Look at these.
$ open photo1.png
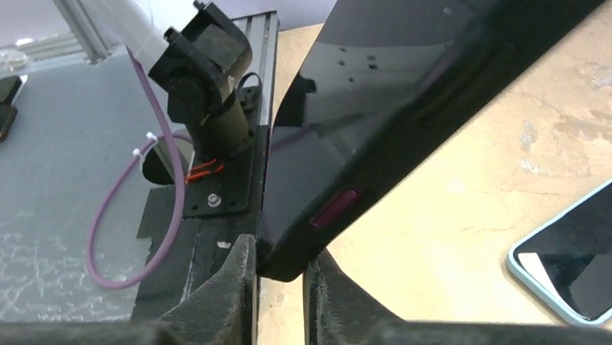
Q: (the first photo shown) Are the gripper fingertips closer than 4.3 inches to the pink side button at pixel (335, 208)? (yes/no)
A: yes
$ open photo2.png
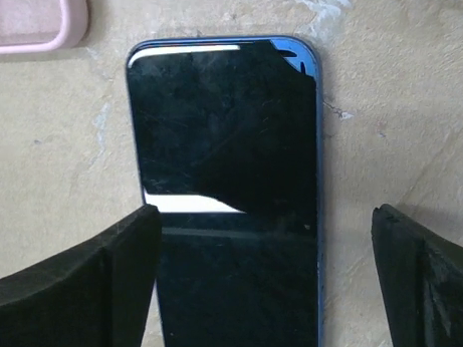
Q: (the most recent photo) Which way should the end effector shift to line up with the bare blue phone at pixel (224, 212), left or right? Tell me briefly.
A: Left, I think.
